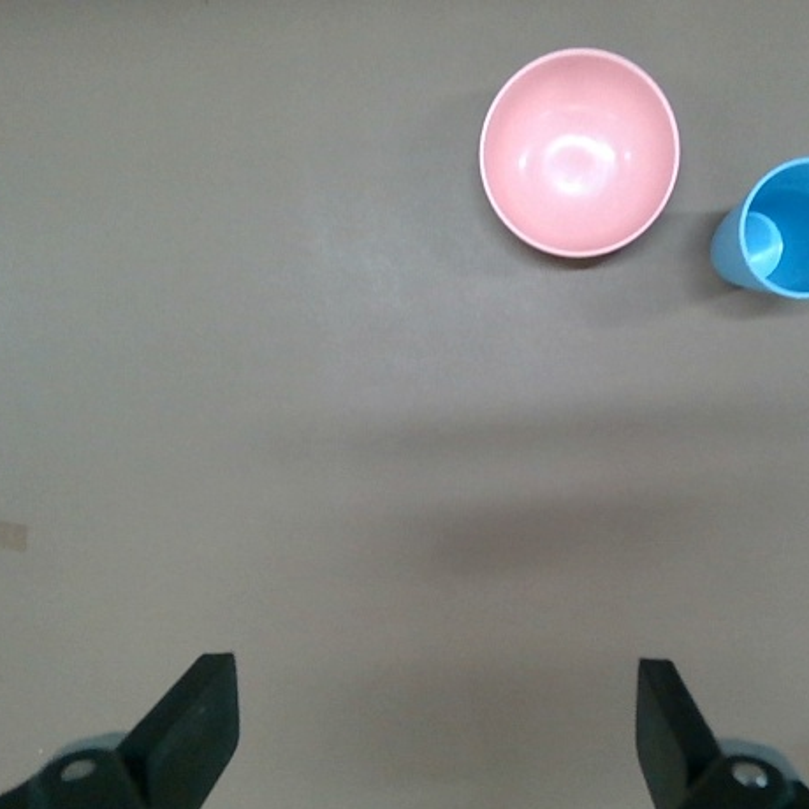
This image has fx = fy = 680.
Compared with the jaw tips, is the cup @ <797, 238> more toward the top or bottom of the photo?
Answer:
Top.
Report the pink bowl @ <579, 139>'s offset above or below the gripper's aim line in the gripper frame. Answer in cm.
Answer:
22.7 cm up.
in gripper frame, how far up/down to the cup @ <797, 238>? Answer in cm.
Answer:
15.6 cm up.
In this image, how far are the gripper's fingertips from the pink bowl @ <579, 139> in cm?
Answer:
Approximately 43.1 cm.
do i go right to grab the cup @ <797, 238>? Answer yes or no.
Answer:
Yes.
